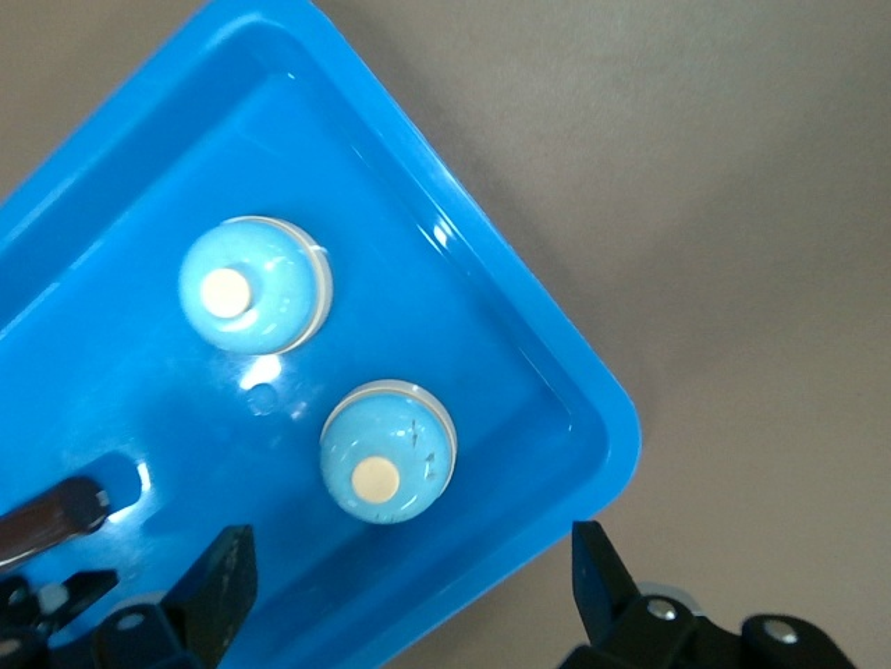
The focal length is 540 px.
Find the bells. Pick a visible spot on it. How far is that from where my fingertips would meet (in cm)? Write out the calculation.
Where the fingertips would meet: pixel (413, 533), depth ≈ 16.4 cm
Bells: pixel (389, 452), depth ≈ 22.6 cm
Forward = object depth − fingertip depth = 22.6 − 16.4 = 6.2 cm
Right of the fingertips ≈ -1.4 cm
Down from the fingertips ≈ -1.1 cm
Total distance = √(forward² + right² + down²) = √(6.2² + (-1.4)² + (-1.1)²) = 6.5 cm
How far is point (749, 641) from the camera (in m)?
0.095
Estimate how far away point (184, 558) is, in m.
0.279
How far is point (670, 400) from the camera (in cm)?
25.8
